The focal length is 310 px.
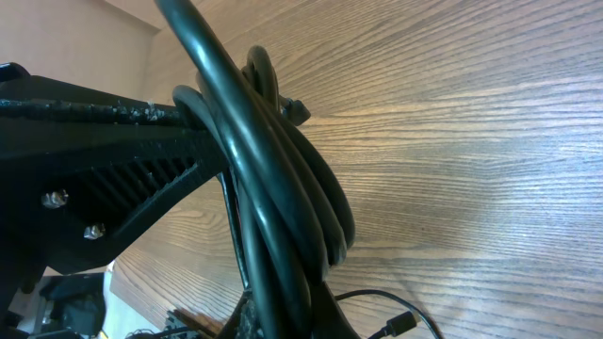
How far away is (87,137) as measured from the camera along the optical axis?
3.96 inches

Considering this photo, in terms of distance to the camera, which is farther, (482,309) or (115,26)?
(115,26)

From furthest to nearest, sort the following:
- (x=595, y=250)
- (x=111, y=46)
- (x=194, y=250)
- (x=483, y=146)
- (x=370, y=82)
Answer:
(x=111, y=46)
(x=194, y=250)
(x=370, y=82)
(x=483, y=146)
(x=595, y=250)

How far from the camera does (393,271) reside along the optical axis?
1.120 feet

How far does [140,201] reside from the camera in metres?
0.122

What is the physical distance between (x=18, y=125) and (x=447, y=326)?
0.351 meters

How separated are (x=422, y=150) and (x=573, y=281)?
0.170m

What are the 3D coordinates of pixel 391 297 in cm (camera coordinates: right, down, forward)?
(10.3, 14.3, 33.6)

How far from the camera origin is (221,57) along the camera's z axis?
7.0cm

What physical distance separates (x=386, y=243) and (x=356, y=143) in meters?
0.132

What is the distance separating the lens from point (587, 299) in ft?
0.776

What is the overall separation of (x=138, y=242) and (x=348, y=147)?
0.666m

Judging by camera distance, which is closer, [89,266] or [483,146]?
[89,266]

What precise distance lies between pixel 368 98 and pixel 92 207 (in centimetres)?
35.0

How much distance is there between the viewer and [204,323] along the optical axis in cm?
55.3

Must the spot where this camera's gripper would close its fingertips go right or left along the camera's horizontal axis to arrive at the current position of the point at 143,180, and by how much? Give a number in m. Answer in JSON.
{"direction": "left", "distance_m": 0.060}

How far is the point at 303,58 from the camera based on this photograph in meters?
0.498

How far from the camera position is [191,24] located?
70 mm

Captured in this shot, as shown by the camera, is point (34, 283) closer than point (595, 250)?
Yes

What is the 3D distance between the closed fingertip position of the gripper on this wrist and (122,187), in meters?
0.076

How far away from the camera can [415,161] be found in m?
0.346

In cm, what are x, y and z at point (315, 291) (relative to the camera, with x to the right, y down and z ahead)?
(0.4, 3.0, 7.3)

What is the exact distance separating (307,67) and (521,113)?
11.90 inches

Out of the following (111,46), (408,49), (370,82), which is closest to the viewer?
(408,49)

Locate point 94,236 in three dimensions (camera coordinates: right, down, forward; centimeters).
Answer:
(-7.9, 2.7, 11.8)

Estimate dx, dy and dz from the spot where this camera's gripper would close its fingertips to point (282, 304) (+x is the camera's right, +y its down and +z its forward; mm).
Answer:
(-3, -5, -28)

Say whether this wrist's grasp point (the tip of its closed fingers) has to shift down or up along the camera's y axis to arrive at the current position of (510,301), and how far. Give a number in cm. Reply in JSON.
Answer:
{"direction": "down", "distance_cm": 8.3}
